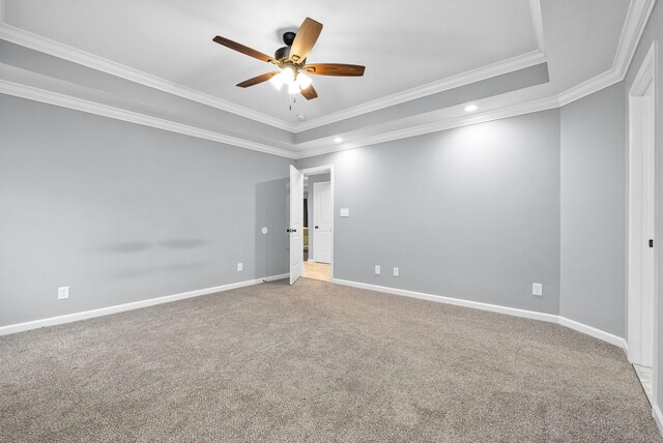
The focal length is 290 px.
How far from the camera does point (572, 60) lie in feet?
8.00

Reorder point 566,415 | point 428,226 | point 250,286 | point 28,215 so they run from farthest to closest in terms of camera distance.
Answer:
point 250,286, point 428,226, point 28,215, point 566,415

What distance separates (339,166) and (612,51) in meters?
3.49

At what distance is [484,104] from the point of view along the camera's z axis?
329cm

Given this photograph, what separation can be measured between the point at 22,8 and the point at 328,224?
19.1ft

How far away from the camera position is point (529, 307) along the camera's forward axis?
3.28 m

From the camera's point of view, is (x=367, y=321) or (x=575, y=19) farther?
(x=367, y=321)

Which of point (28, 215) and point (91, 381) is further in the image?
point (28, 215)

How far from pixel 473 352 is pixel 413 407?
39.8 inches

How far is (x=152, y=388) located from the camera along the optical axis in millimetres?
1913

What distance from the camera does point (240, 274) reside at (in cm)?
479

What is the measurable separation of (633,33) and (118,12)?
3.80 m

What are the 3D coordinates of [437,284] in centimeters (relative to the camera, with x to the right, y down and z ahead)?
(146, 86, 397)

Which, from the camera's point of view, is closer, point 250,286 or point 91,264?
point 91,264

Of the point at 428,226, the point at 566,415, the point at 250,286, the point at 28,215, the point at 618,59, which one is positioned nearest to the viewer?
the point at 566,415

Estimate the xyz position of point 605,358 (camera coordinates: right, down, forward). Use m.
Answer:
(2.19, 1.10, 2.31)

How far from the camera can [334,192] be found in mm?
5094

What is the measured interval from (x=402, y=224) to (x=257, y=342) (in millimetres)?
2637

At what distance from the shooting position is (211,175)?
14.6ft

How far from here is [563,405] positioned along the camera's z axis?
5.70 feet

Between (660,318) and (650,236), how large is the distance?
42.4 inches

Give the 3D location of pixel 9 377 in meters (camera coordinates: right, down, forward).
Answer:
(-2.28, 1.10, 2.05)

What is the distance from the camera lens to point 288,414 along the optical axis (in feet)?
5.43
